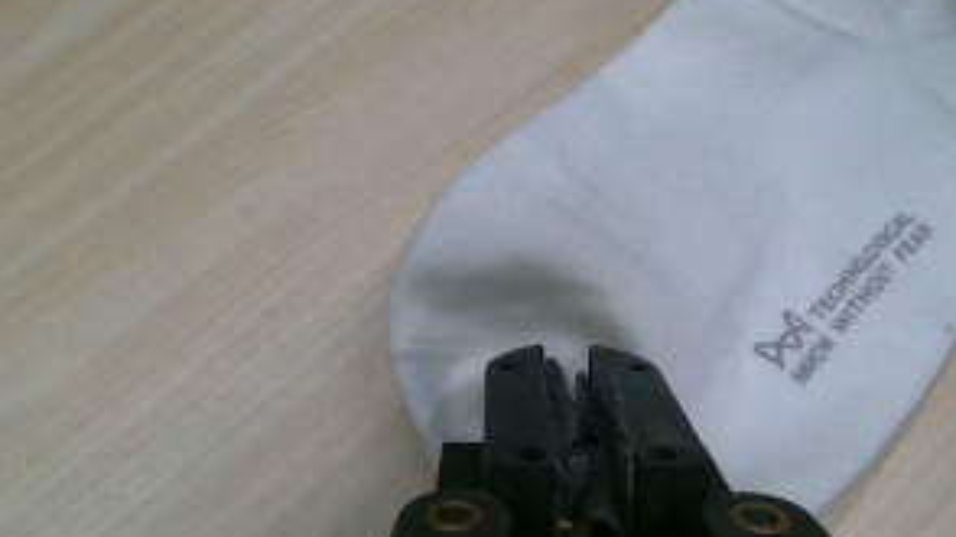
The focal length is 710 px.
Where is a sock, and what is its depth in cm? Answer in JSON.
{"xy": [752, 219], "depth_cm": 11.7}
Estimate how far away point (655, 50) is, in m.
0.138
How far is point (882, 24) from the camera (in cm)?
15.2
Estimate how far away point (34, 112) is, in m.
0.136
